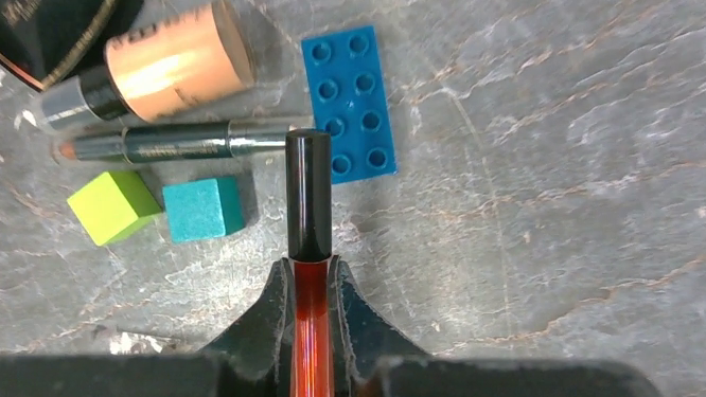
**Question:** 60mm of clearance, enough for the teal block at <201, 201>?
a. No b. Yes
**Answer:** b

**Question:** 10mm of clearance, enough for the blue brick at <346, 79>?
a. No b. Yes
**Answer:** a

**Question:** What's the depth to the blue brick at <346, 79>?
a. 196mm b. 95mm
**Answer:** a

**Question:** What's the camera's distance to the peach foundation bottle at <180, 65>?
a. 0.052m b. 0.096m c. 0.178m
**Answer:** c

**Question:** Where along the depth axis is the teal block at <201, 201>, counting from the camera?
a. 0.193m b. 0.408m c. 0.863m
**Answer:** a

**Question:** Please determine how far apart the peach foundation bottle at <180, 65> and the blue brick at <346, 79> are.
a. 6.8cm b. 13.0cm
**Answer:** a

